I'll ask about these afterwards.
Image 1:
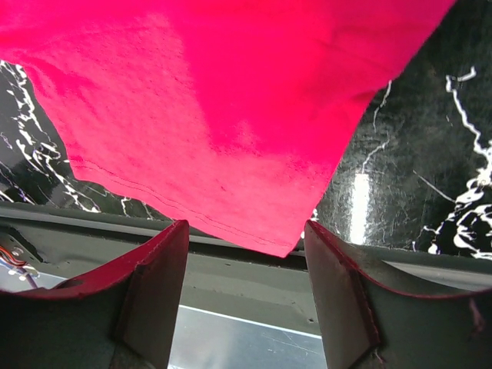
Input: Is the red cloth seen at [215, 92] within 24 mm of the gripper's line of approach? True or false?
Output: False
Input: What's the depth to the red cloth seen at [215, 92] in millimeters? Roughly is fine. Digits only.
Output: 163
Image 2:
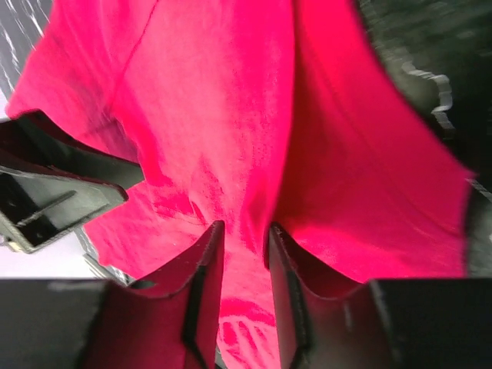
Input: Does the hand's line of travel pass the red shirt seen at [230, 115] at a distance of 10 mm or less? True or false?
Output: False
